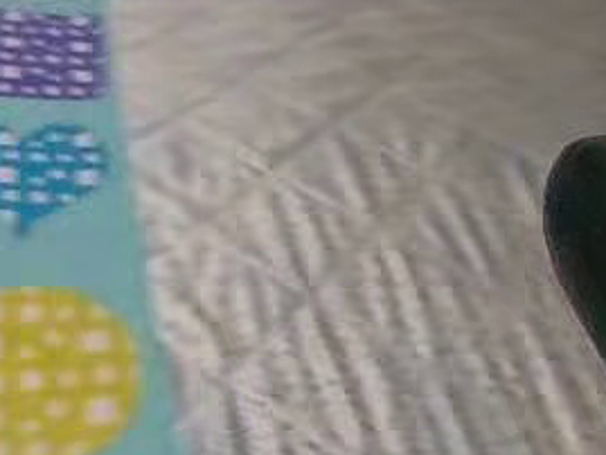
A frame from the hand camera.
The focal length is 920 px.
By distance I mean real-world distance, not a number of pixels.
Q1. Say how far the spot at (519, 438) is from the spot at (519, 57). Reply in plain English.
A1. The spot at (519, 438) and the spot at (519, 57) are 19.6 inches apart.

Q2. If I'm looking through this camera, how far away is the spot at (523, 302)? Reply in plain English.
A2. From the viewpoint of this photo, the spot at (523, 302) is 27.0 inches away.

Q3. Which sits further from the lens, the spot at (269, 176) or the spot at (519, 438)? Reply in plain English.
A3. Depth comparison of the spot at (519, 438) and the spot at (269, 176): the farther is the spot at (269, 176).

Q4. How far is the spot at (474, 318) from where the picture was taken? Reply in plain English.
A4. The spot at (474, 318) is at a depth of 26.0 inches.

